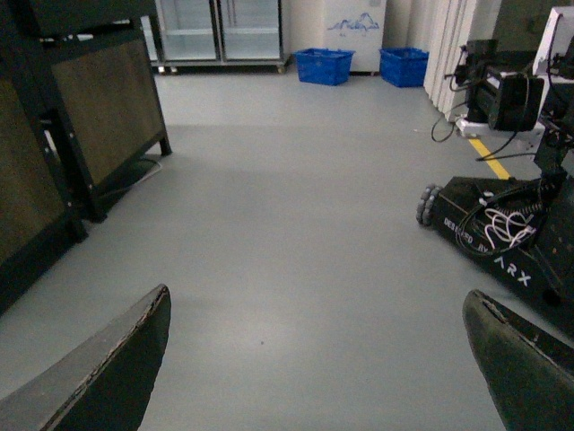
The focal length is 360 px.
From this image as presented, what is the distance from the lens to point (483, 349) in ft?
0.29

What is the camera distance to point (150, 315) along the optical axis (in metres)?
0.08

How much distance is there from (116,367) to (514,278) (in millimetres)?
1014

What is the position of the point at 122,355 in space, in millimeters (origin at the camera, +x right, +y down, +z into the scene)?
(-34, 28, 74)

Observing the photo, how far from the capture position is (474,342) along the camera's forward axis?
94 mm

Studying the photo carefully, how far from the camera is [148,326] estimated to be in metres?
0.08

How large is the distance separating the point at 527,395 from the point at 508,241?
948 mm

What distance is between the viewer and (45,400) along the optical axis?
61 mm

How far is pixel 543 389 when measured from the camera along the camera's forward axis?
72 millimetres

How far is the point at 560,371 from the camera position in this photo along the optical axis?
0.07 meters

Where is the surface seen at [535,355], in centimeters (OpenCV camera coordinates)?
(5.1, 2.8, 7.3)

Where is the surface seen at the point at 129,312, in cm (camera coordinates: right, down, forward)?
(-3.8, 2.2, 8.5)

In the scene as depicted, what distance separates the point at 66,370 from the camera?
6.8 cm

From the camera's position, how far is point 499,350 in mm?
84
